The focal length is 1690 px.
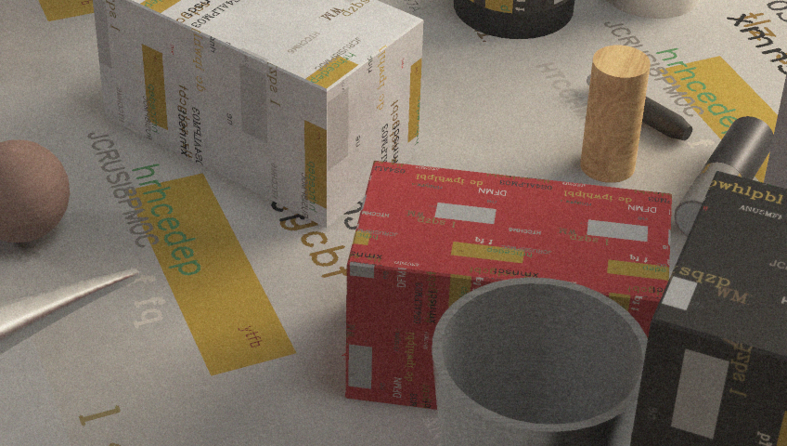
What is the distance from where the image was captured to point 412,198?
0.632 meters

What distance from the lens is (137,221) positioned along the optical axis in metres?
0.725

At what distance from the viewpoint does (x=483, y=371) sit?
56.9cm

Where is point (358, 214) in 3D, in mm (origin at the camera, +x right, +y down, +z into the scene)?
(-15, -4, 733)

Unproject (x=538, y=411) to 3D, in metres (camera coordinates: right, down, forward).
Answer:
(0.050, 0.065, 0.584)

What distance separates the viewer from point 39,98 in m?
0.792

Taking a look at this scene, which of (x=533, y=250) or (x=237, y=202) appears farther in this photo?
(x=237, y=202)

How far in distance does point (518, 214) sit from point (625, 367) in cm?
9.8

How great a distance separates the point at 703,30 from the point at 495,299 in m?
0.343

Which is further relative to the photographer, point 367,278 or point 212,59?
point 212,59

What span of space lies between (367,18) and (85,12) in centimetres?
19.4

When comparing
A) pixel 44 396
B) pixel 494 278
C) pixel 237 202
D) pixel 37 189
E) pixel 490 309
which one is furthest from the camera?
pixel 237 202

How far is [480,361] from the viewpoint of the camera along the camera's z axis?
56.5cm

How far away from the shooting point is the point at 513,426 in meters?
0.505

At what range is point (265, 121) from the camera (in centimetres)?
71.1

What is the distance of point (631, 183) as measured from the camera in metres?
0.754

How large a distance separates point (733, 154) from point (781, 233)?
12.03 inches
